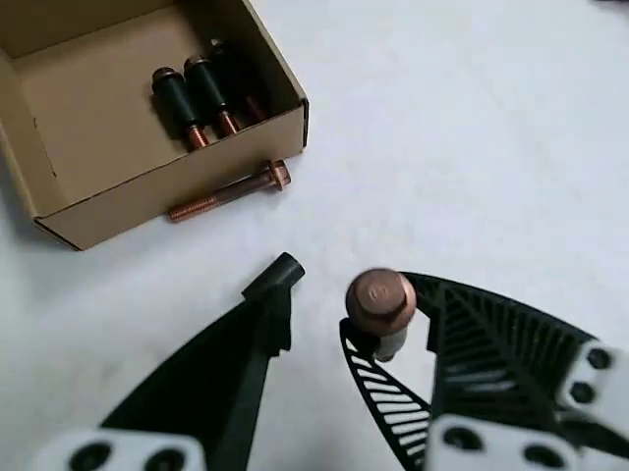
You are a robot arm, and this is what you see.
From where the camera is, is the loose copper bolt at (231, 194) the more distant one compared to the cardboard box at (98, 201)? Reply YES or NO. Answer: YES.
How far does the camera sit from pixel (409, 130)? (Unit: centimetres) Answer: 29.6 centimetres.
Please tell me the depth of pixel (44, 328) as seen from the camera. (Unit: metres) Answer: 0.245 metres.
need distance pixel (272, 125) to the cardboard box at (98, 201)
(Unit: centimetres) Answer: 9.7 centimetres.
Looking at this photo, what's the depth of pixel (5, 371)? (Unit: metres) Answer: 0.237 metres.
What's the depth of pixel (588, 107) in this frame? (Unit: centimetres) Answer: 30.7 centimetres.
